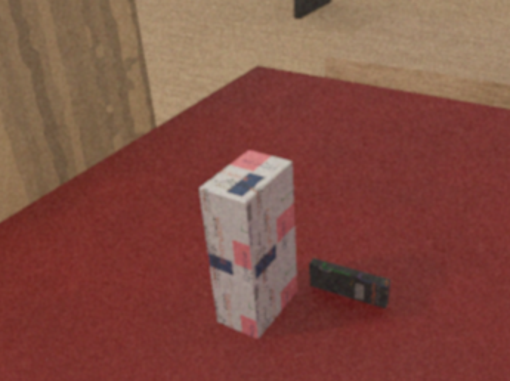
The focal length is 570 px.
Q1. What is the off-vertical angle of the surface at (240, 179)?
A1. approximately 90°

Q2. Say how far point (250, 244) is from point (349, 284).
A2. approximately 9.2 centimeters

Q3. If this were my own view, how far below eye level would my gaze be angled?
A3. approximately 33°

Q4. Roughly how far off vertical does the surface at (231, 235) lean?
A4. approximately 0°

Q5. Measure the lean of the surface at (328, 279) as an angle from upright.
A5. approximately 0°

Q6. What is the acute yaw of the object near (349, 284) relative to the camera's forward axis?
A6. approximately 59°

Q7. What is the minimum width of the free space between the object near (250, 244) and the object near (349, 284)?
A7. approximately 1.0 centimeters

